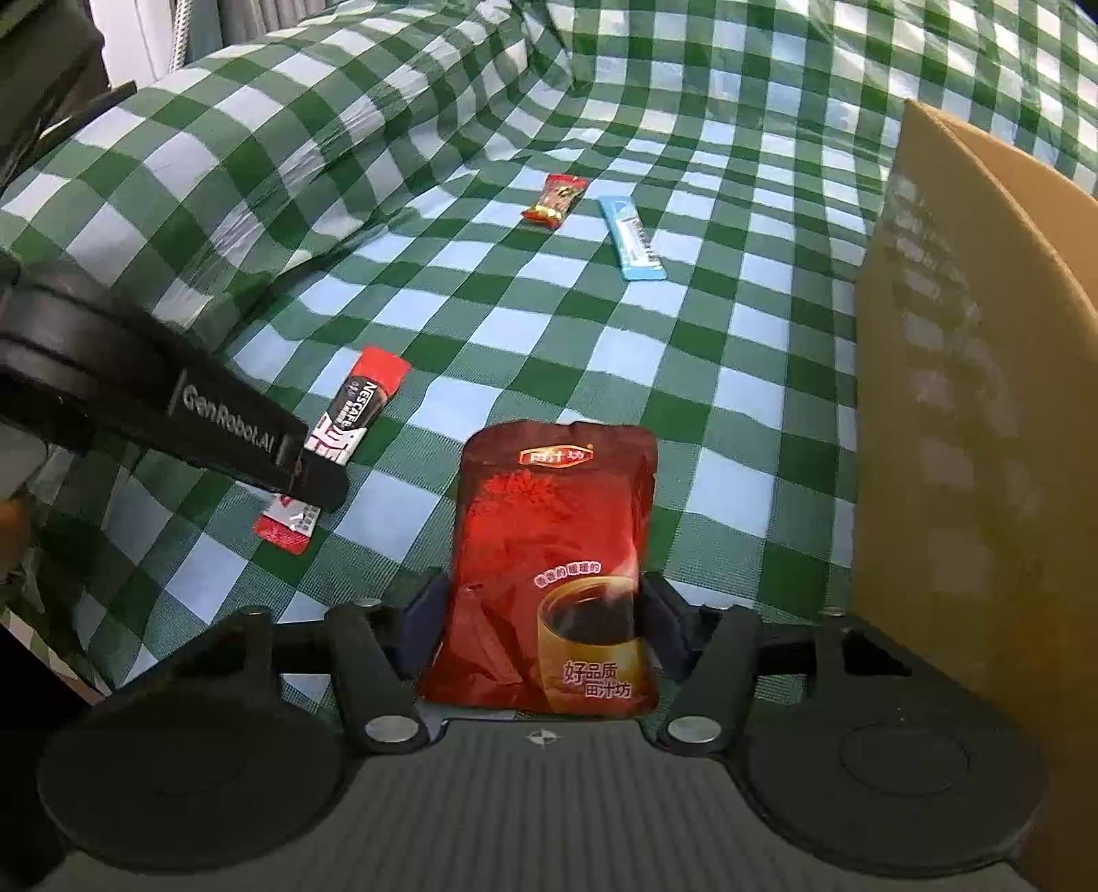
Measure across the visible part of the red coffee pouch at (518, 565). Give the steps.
True size ≈ 5.3 cm
Endpoints: (451, 562), (641, 571)
Apparent size = sqrt((641 - 451)^2 + (571 - 562)^2) = 190 px
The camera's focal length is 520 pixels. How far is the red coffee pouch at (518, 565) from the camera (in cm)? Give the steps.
Distance from the camera = focal length * true size / apparent size = 520 * 5.3 / 190 = 14.5 cm
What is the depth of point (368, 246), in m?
0.315
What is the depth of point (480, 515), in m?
0.149
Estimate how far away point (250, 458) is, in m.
0.105
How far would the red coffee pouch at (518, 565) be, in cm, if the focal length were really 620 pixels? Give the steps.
Distance from the camera = focal length * true size / apparent size = 620 * 5.3 / 190 = 17.3 cm
